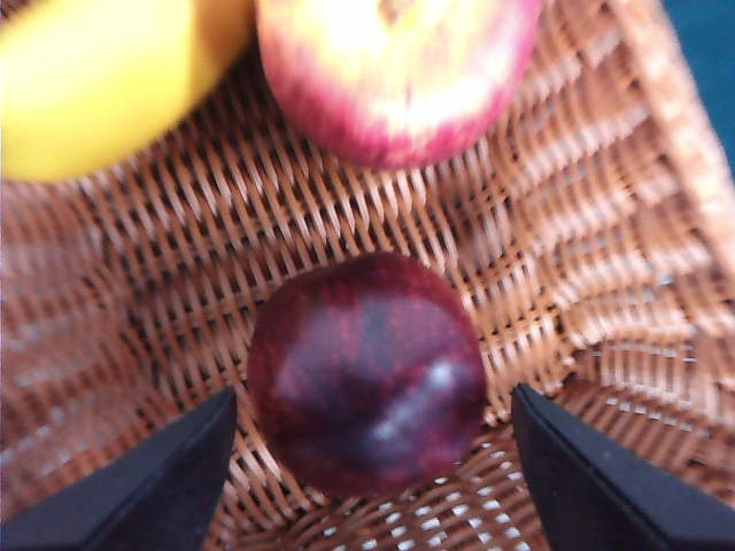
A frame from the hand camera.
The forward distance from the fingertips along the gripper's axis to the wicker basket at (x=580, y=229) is 0.051 meters.
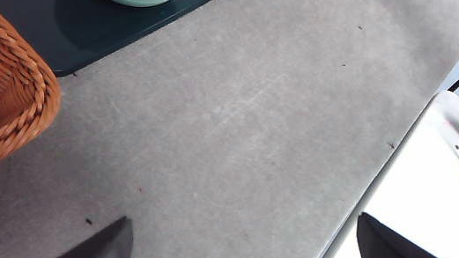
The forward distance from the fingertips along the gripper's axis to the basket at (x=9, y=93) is 0.155 meters.
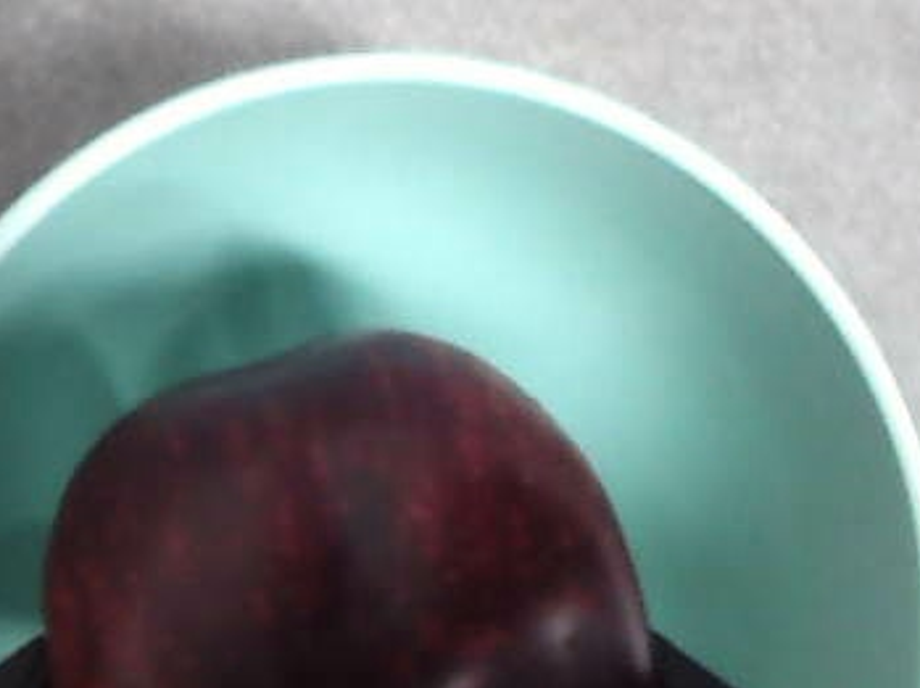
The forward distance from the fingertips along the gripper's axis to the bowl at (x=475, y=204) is 0.048 meters.
